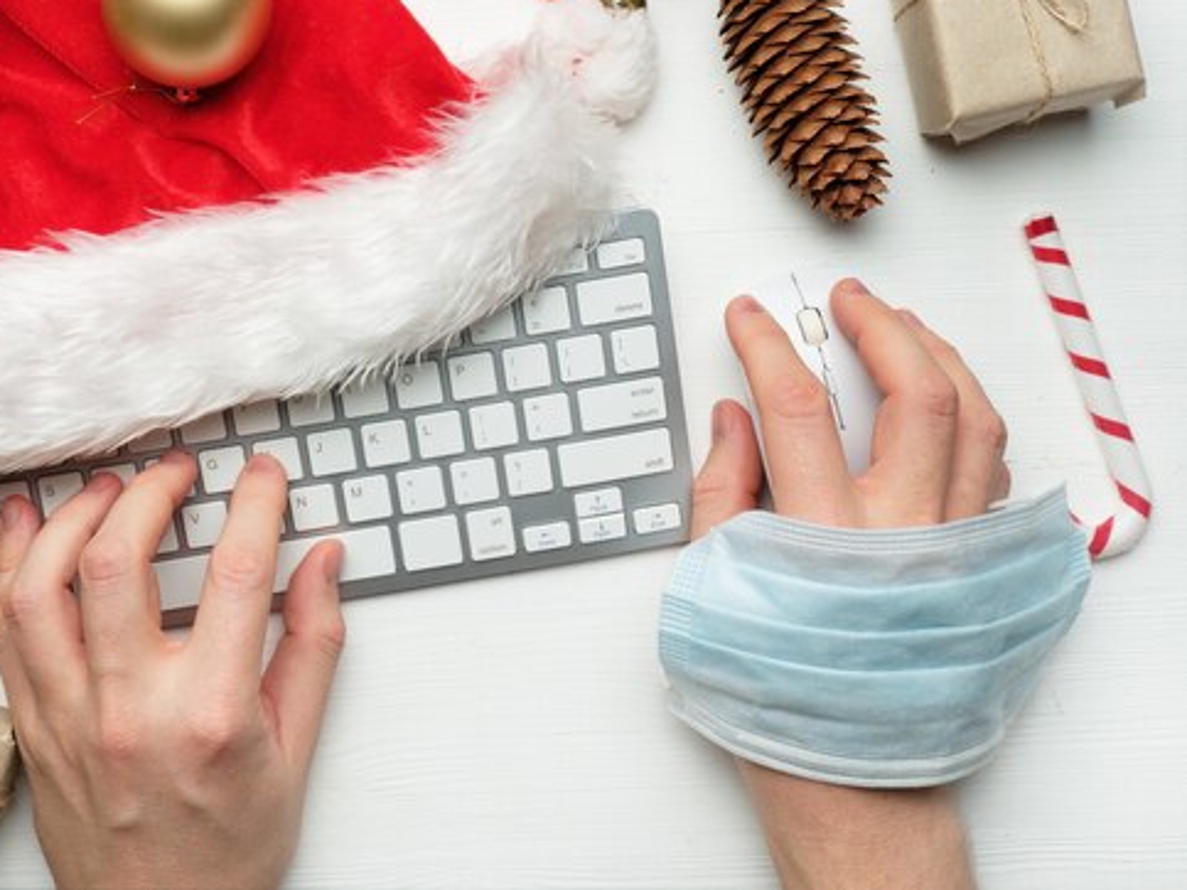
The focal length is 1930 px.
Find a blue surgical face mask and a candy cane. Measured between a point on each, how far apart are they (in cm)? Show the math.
Blue surgical face mask: pixel (871, 637), depth: about 64.5 cm
Candy cane: pixel (1092, 392), depth: about 70.3 cm
Difference across the image: about 12.4 cm
Depth difference = 70.3 - 64.5 = 5.8 cm
Distance = sqrt(difference across the image^2 + depth difference^2) = sqrt(12.4^2 + 5.8^2) = 13.7 cm
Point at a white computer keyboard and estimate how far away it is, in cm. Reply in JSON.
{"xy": [394, 463], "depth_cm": 68.5}
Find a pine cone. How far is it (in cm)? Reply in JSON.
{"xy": [804, 82], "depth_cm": 66.6}
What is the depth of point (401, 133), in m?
0.689
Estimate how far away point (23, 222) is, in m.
0.690
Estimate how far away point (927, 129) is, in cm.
69.6
